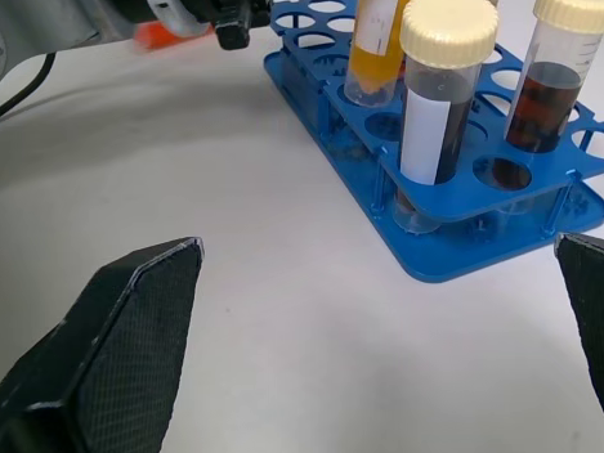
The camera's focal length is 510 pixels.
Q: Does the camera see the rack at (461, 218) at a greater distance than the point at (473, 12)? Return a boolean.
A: true
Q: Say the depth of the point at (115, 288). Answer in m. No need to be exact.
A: Around 0.07 meters.
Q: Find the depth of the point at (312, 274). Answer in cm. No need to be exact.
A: I'd estimate 25 centimeters.
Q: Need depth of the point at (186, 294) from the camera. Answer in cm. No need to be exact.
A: About 9 centimeters from the camera.
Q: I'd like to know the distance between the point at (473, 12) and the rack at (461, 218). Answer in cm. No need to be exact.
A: Just about 9 centimeters.
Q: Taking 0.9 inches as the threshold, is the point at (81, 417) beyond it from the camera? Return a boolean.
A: true
